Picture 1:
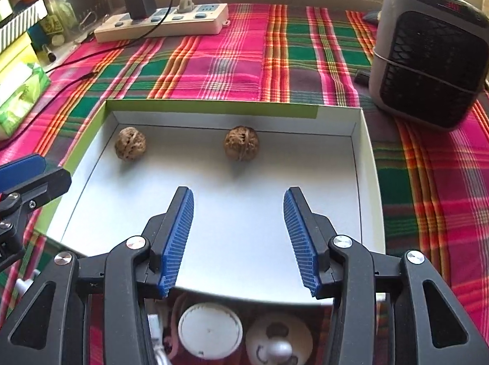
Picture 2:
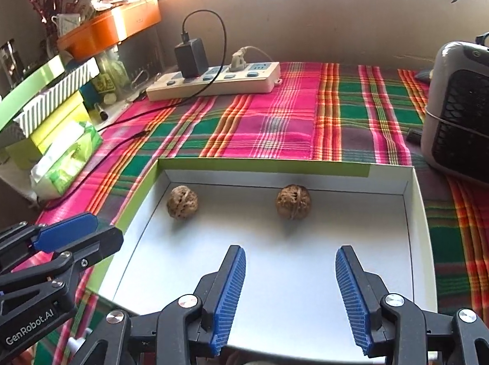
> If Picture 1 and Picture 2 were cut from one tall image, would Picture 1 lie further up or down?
down
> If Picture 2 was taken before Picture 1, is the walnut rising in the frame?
yes
